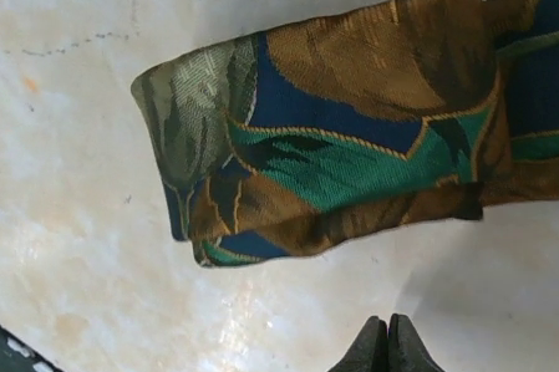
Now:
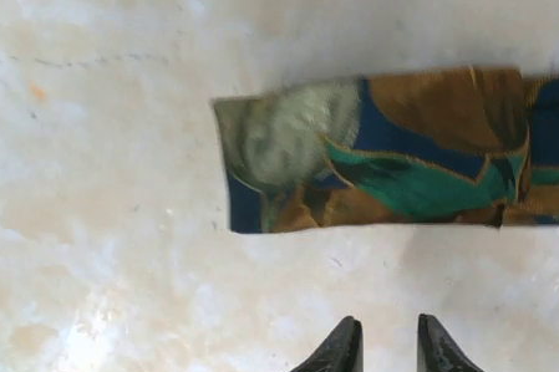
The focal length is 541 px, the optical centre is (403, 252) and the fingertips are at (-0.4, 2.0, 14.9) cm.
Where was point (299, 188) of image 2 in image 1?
[207, 181]
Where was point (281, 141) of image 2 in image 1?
[187, 122]
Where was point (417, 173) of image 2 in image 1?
[334, 152]
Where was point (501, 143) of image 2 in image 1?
[443, 101]
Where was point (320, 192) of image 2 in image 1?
[228, 184]
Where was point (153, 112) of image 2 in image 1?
[126, 95]
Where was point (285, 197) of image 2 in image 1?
[194, 193]
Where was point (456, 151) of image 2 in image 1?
[383, 117]
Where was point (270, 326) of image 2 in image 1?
[267, 325]
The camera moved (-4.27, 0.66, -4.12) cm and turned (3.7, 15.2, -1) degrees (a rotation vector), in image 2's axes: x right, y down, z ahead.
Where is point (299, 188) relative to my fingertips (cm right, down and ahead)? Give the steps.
Match in image 1: (207, 181)
Lens distortion: small
With the camera's turn undone = (207, 181) rotated by (-3.7, -15.2, 1) degrees = (26, 203)
Disparity in x = 26 - 299 = -273 px
Pixels from centre = 26 - 403 = -377 px
Depth = (focal length * move right - pixels from centre * move ahead) / disparity = (541 * (-4.27) - (-377) * (-4.12)) / (-273) = (-2310.07 - 1553.24) / (-273) = -3863.31 / (-273) = 14.2 cm
Right of the camera = (x - centre x) * depth / focal length = (299 - 403) * 14.2 / 541 = -2.7 cm
Down from the camera = (y - centre y) * depth / focal length = (188 - 252) * 14.2 / 541 = -1.7 cm
Offset = (right, down, depth) - fingertips = (-2.7, -1.7, 14.2) - (-0.4, 2.0, 14.9) = (-2.3, -3.7, -0.7) cm
Would the fingertips close on that exact spot? no
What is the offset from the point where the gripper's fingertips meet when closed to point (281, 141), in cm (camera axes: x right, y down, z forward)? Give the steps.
Match in image 1: (187, 122)
Lens distortion: small
With the camera's turn undone = (187, 122) rotated by (-3.7, -15.2, 1) degrees = (4, 135)
Disparity in x = 4 - 281 = -277 px
Pixels from centre = 4 - 403 = -399 px
Depth = (focal length * move right - pixels from centre * move ahead) / disparity = (541 * (-4.27) - (-399) * (-4.12)) / (-277) = (-2310.07 - 1643.88) / (-277) = -3953.95 / (-277) = 14.3 cm
Right of the camera = (x - centre x) * depth / focal length = (281 - 403) * 14.3 / 541 = -3.2 cm
Down from the camera = (y - centre y) * depth / focal length = (141 - 252) * 14.3 / 541 = -2.9 cm
Offset = (right, down, depth) - fingertips = (-3.2, -2.9, 14.3) - (-0.4, 2.0, 14.9) = (-2.8, -4.9, -0.6) cm
Would the fingertips close on that exact spot? no
